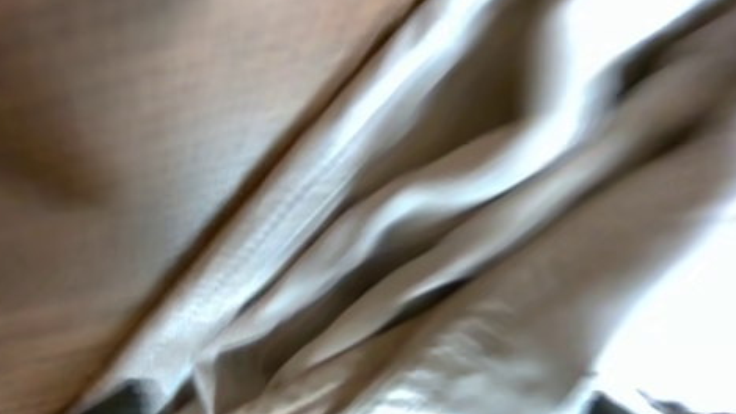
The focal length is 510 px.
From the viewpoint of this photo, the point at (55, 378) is 5 inches away.
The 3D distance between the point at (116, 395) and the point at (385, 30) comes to 3 inches.
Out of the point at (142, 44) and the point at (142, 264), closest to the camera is the point at (142, 44).
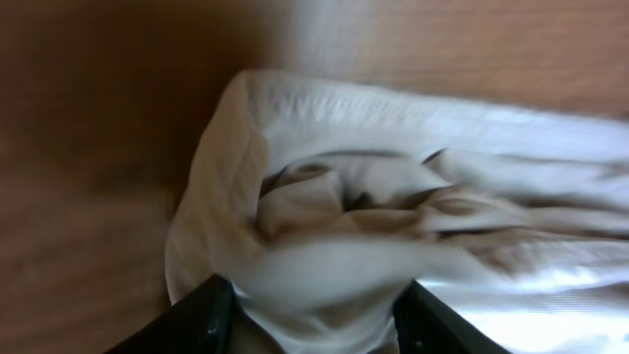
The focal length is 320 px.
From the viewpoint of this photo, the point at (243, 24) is 4 inches away.
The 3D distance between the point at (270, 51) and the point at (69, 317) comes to 5 inches.
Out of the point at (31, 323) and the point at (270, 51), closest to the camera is the point at (270, 51).
